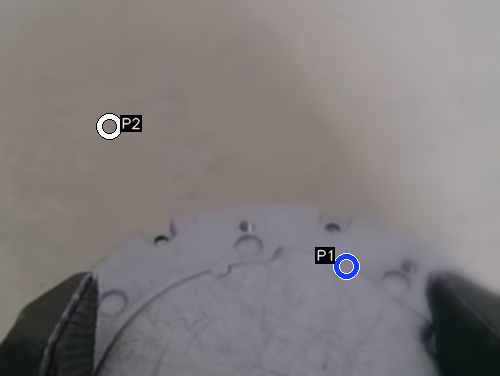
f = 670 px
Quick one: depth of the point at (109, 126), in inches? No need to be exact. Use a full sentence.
From the viewpoint of this photo, the point at (109, 126) is 7 inches away.
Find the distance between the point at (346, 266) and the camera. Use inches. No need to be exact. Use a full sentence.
Seen from the camera, the point at (346, 266) lies at a depth of 4 inches.
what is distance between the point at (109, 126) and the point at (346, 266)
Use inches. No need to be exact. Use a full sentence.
The distance of the point at (109, 126) from the point at (346, 266) is about 3 inches.
